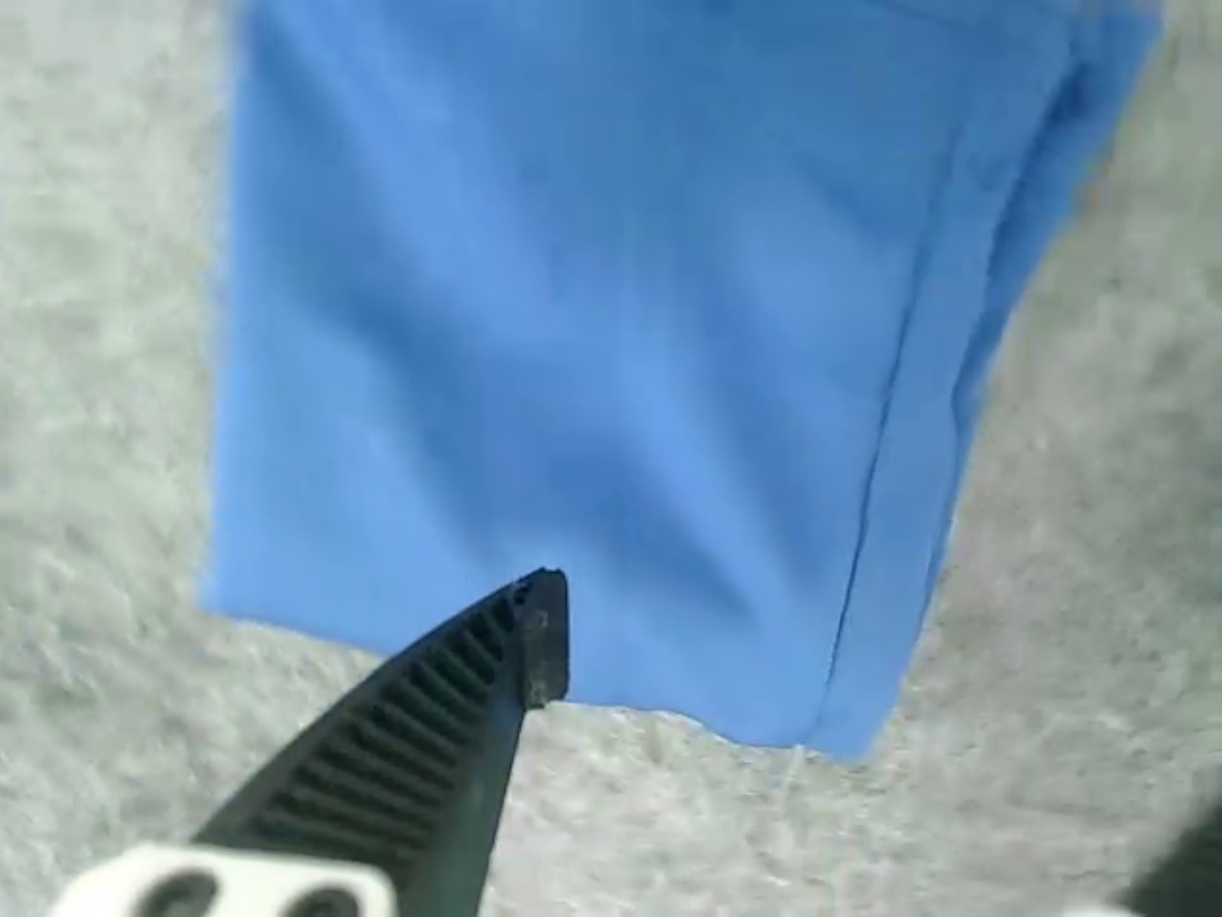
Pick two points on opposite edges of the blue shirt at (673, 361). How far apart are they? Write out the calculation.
Physical size ≈ 16.5 cm
Opposite edges: (221, 338), (982, 378)
Size in pixels = sqrt((982 - 221)^2 + (378 - 338)^2) = 762 px
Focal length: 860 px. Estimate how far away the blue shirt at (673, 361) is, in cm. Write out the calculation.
Depth = focal length * physical size / size in pixels = 860 * 16.5 / 762 = 18.6 cm
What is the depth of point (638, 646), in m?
0.21
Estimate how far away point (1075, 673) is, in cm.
20.9
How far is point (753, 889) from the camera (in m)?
0.24
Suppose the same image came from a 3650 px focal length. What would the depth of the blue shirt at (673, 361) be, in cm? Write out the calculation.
Depth = focal length * physical size / size in pixels = 3650 * 16.5 / 762 = 79.0 cm
